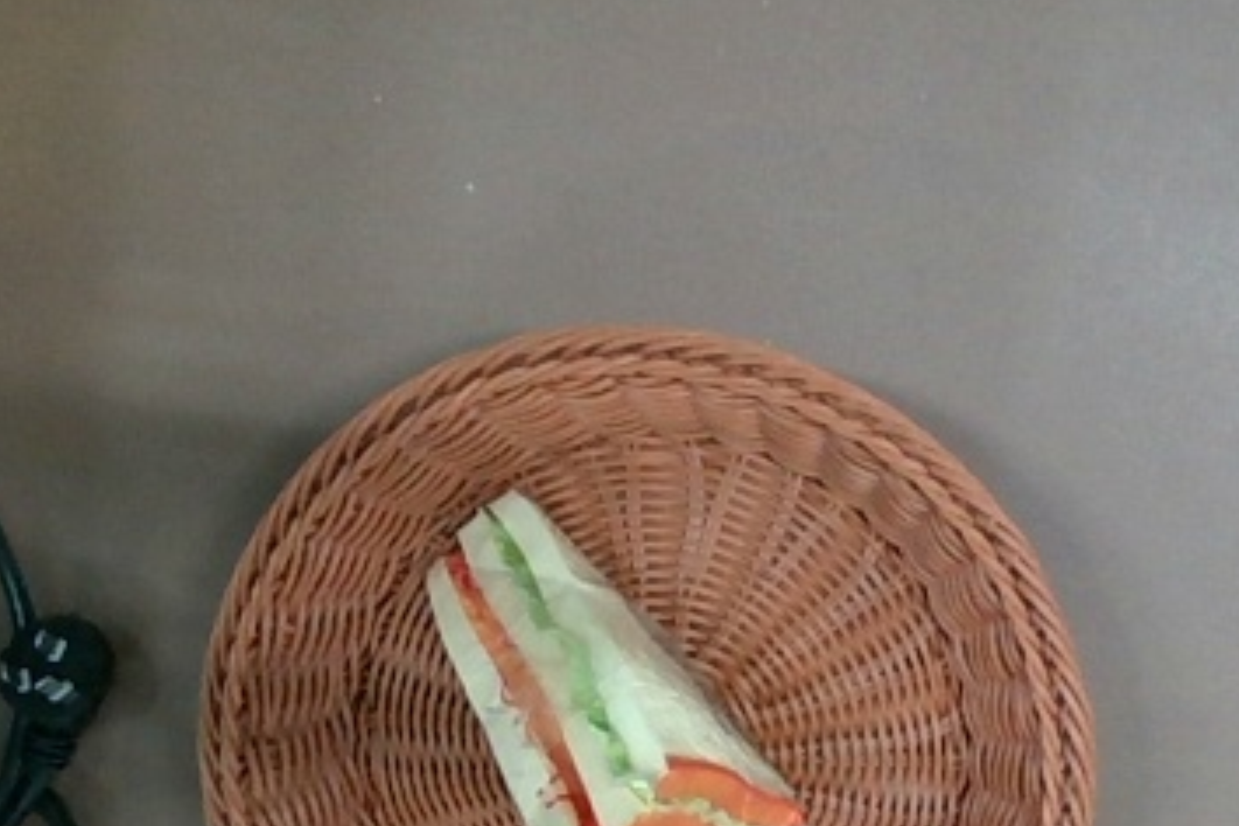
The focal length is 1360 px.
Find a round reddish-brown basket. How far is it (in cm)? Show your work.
Location: (841, 579)
Edges: (204, 757), (1093, 757)
Span in the image = 1093 − 204 = 889 px
Physical span ≈ 29.3 cm
Distance from the camera = focal length × physical span ÷ span in the image = 1360 × 29.3 ÷ 889 = 44.8 cm
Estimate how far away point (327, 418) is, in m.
0.485
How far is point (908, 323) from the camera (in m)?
0.463
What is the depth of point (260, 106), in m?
0.468
